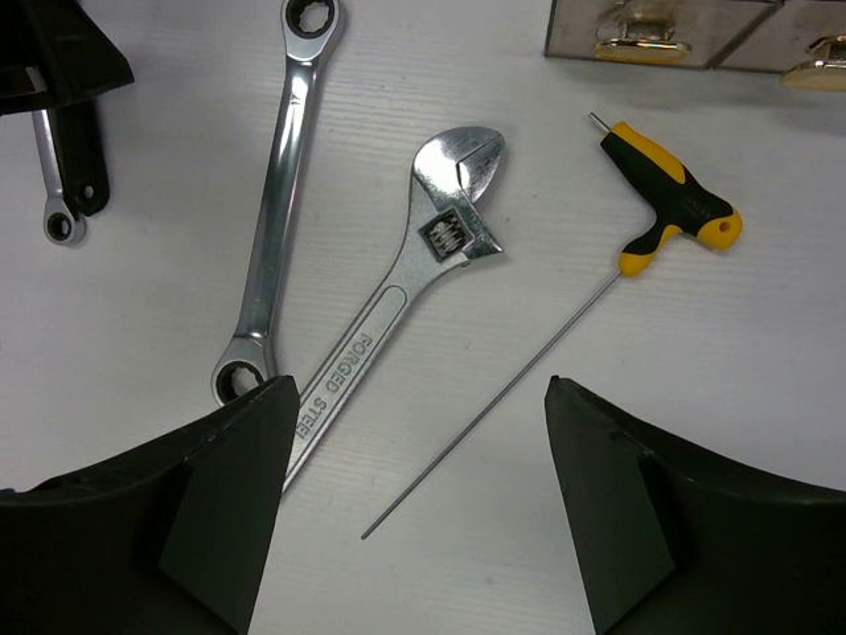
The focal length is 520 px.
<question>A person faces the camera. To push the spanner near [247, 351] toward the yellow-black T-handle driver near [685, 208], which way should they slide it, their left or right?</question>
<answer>Left</answer>
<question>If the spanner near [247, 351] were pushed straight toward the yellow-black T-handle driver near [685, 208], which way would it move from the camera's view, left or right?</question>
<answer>Right</answer>
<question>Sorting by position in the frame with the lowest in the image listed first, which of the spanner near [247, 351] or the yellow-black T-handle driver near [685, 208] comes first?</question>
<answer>The spanner</answer>
